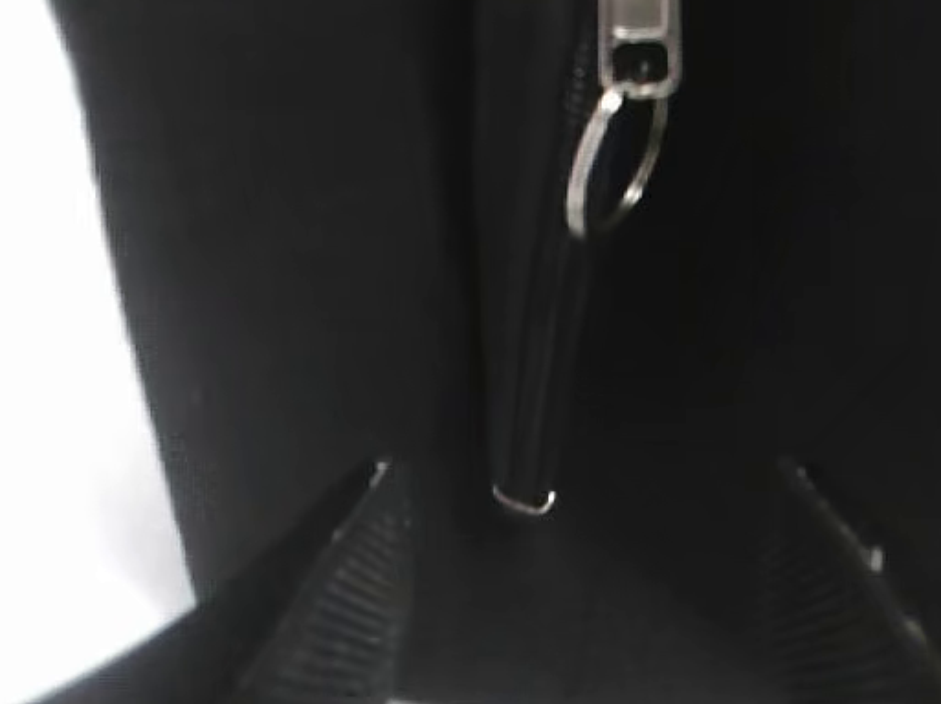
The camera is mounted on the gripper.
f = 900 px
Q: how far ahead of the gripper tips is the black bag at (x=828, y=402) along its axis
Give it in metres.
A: 0.007 metres
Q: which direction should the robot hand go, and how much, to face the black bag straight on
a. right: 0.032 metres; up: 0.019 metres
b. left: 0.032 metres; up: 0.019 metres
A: a.
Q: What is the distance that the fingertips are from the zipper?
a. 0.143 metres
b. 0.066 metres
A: b.
